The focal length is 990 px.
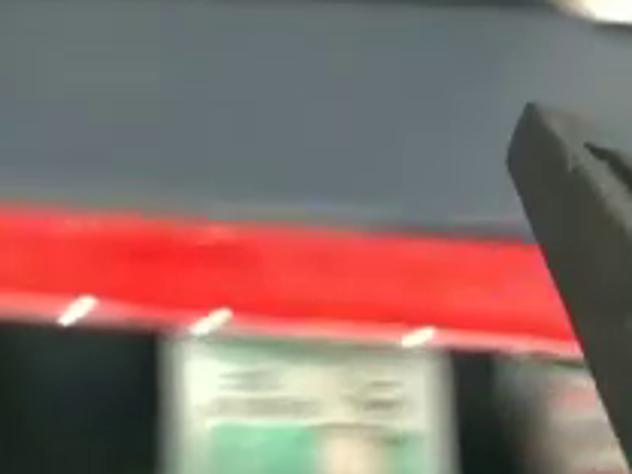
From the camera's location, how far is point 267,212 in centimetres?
36.8

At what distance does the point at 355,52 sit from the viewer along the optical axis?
44.1 cm

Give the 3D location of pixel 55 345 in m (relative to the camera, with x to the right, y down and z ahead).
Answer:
(-0.211, 0.090, 0.800)

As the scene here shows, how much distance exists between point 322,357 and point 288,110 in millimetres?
366

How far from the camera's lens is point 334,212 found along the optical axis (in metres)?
0.371

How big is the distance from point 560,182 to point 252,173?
25.8cm

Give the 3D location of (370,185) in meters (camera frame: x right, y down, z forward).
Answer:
(0.018, -0.019, 0.382)

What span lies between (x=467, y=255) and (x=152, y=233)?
0.111m

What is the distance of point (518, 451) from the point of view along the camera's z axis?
808mm

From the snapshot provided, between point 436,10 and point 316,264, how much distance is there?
155 mm

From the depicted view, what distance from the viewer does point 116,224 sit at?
36.2 centimetres

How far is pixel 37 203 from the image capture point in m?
0.356

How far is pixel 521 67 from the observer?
44.5 cm

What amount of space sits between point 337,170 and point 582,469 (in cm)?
45.1

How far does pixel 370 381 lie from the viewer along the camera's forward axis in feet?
2.440

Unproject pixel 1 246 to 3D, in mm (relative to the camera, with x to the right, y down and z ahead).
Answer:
(-117, 4, 361)

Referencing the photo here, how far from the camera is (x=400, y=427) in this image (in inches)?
28.80

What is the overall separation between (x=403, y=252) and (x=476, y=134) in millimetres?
64
